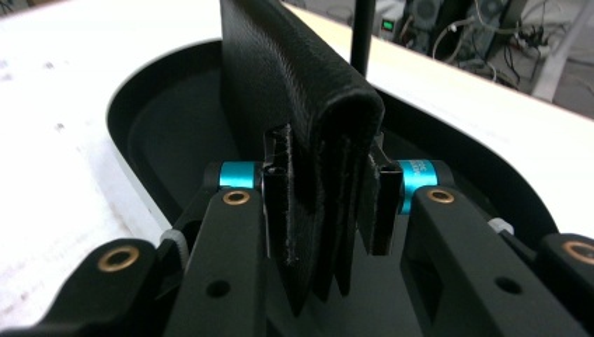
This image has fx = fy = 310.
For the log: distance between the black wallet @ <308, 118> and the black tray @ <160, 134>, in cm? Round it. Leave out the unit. 18
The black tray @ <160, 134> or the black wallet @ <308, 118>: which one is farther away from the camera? black tray
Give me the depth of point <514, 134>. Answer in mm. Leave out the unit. 225
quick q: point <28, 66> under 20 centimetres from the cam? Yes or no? no
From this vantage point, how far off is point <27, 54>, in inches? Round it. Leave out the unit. 13
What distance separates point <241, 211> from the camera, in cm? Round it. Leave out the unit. 7
